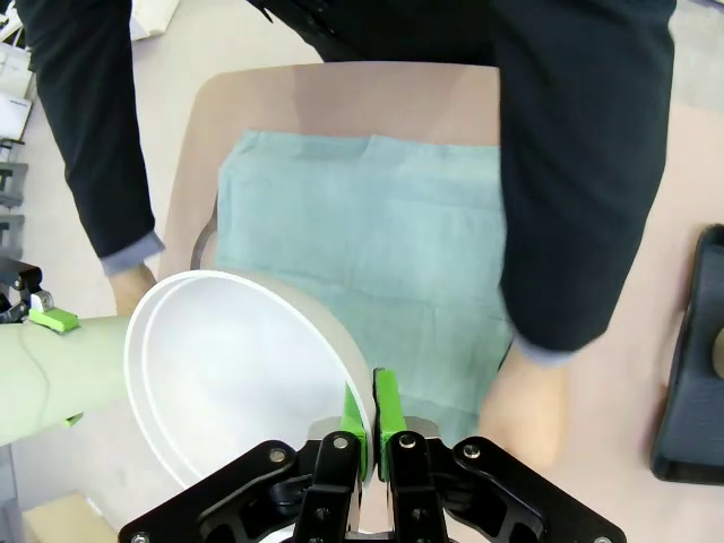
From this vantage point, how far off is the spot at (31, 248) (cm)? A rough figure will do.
That's 225 centimetres.
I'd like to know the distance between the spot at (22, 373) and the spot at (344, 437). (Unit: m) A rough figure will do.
It comes to 0.23 metres.
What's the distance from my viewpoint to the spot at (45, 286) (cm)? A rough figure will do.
Around 214 centimetres.
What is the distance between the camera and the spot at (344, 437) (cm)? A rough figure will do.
Maybe 11 centimetres.
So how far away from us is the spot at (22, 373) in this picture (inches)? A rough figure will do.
7 inches or so.
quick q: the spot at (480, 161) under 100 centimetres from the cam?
Yes
